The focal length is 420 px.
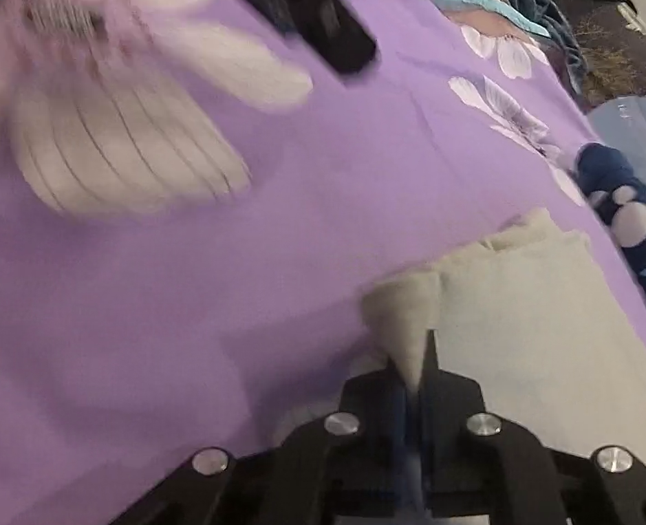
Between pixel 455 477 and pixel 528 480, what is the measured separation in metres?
0.015

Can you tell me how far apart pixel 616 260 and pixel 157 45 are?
1.463ft

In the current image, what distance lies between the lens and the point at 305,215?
0.157 m

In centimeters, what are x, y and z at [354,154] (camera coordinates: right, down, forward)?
(1.4, -5.1, 19.7)

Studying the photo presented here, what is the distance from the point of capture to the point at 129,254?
11.2 cm

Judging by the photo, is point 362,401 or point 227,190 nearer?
point 362,401

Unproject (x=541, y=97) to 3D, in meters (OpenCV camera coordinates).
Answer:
(0.350, -0.272, 0.588)

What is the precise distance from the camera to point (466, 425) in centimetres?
7.8

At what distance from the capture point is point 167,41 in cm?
16.7

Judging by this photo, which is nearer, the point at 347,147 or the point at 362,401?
the point at 362,401

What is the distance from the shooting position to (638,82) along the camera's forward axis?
0.858 meters

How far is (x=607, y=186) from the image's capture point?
1.507ft

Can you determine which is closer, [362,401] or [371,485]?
[371,485]

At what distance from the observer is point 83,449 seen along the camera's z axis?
81mm

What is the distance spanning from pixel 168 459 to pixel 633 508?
3.89 inches

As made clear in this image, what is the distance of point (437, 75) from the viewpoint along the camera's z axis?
15.51 inches

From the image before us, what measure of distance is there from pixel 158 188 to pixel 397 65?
0.280 metres

